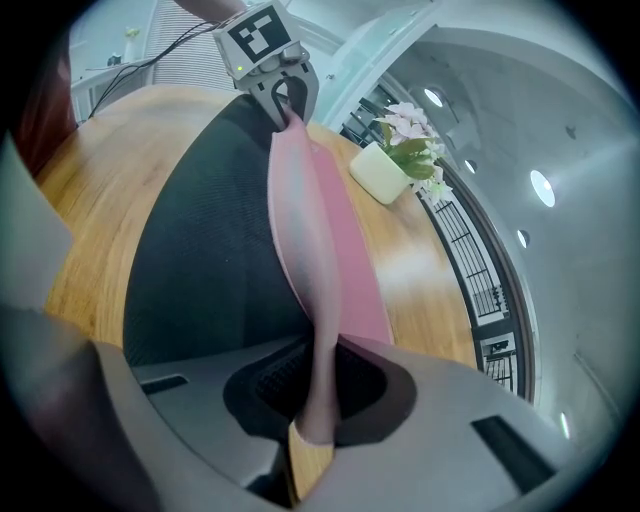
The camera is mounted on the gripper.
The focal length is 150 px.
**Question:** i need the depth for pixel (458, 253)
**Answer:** 405.2 centimeters.

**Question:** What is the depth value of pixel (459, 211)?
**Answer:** 399.1 centimeters.

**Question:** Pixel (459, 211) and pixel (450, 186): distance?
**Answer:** 536.3 centimeters.

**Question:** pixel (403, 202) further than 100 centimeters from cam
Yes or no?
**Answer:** No.

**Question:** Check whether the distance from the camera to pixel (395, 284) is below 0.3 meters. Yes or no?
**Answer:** Yes.

